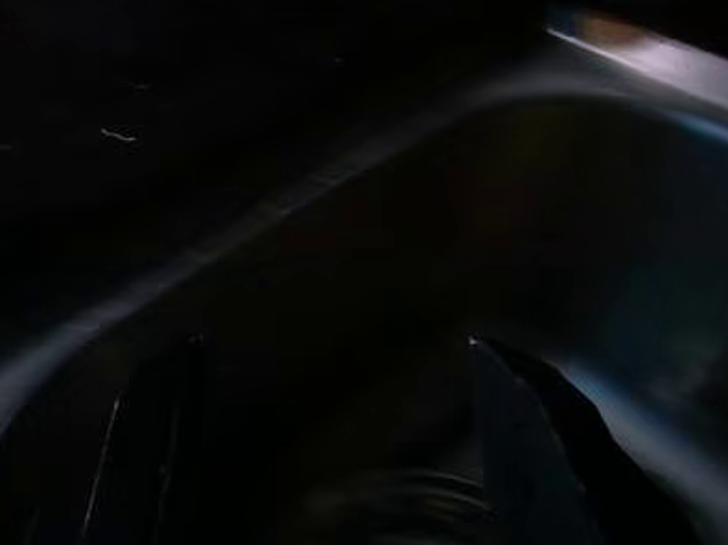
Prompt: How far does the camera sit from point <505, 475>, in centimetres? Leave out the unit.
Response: 9.7

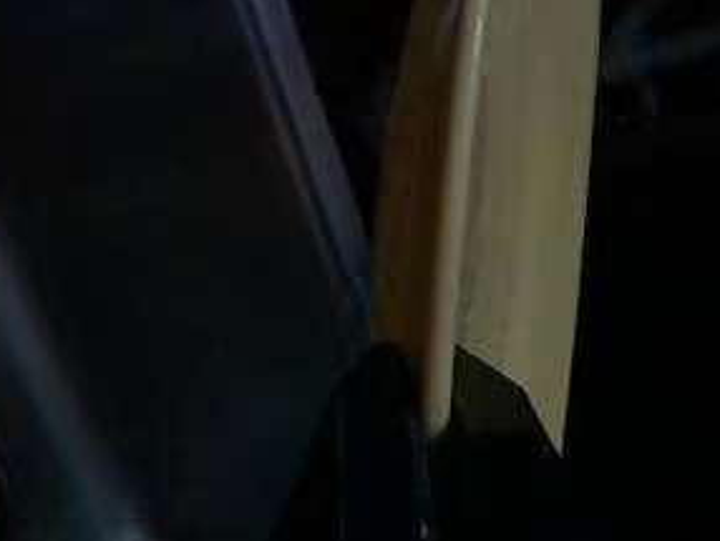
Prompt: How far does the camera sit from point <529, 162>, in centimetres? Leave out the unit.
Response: 21.4

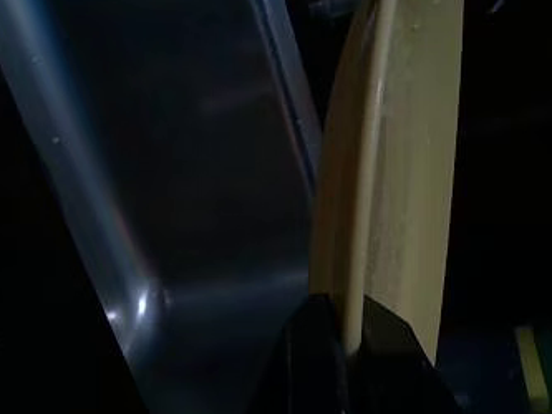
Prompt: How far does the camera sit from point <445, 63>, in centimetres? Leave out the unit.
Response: 22.8

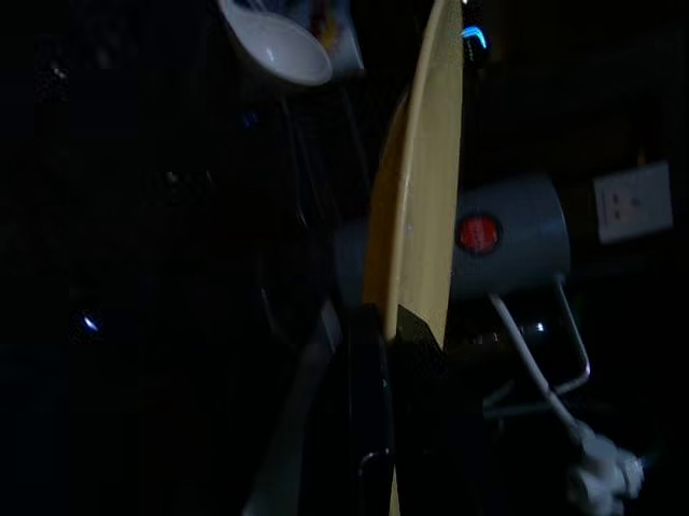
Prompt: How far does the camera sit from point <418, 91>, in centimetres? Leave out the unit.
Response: 10.2

